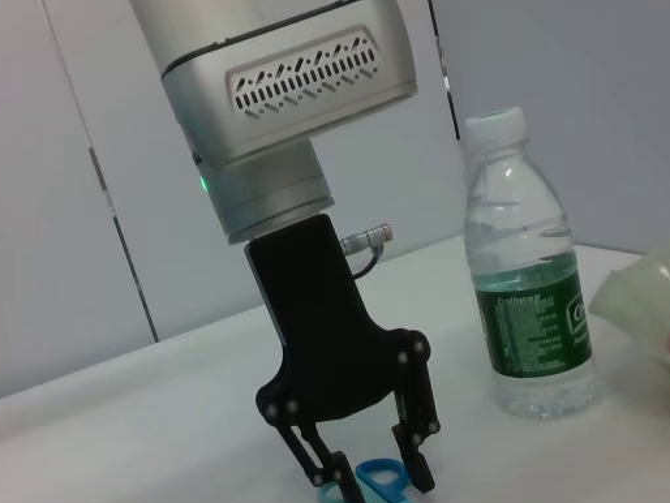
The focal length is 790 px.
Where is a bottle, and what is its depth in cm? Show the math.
Location: (532, 282)
Edge pixels: (492, 114), (555, 418)
Size in pixels = sqrt((555 - 492)^2 + (418 - 114)^2) = 310 px
Actual size ≈ 17.7 cm
Depth = focal length * actual size / size in pixels = 790 * 17.7 / 310 = 45.1 cm
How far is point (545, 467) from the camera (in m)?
0.41
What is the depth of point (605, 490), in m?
0.38
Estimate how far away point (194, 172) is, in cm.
83.5
